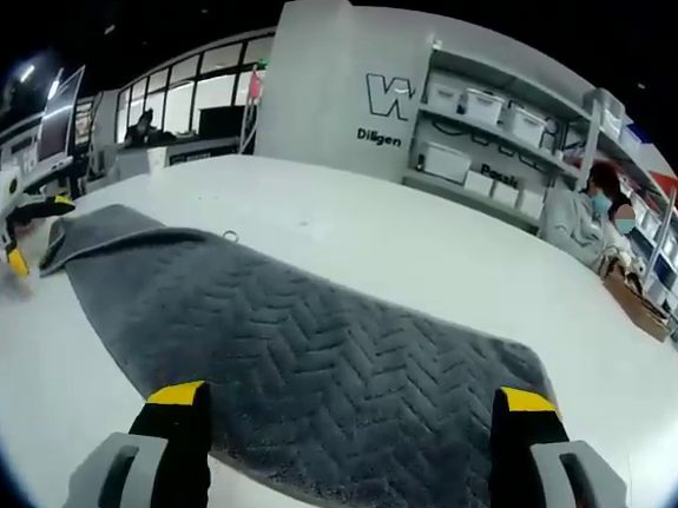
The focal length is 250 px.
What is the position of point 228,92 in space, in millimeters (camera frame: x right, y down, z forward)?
(-1736, -2595, 3056)

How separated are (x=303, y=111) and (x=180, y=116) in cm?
294.9

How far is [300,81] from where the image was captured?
2.233 m

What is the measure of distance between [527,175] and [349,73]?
207.9 cm

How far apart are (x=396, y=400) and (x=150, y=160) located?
0.896 metres

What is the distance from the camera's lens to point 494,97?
4.234ft

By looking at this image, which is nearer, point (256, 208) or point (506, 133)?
point (256, 208)

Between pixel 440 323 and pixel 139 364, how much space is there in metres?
0.247

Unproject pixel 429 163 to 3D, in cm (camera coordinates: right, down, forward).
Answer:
(76.4, -78.7, 193.6)

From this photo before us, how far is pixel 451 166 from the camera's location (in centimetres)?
188.6

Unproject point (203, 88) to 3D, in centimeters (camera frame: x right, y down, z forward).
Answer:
(-230.6, -289.6, 311.9)

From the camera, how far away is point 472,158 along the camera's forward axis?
82.29 inches

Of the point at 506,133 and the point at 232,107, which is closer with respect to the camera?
the point at 506,133

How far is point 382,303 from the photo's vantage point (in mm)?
225

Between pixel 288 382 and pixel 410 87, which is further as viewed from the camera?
pixel 410 87

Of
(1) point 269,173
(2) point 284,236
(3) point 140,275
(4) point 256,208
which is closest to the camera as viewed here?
(3) point 140,275

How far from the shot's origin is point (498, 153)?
77.28 inches

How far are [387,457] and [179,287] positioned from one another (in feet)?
0.688

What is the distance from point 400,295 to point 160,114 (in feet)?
18.943

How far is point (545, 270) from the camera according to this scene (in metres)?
0.443

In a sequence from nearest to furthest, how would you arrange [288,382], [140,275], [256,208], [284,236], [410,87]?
[288,382] < [140,275] < [284,236] < [256,208] < [410,87]

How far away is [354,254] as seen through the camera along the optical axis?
32.5cm

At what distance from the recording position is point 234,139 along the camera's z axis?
2480 mm
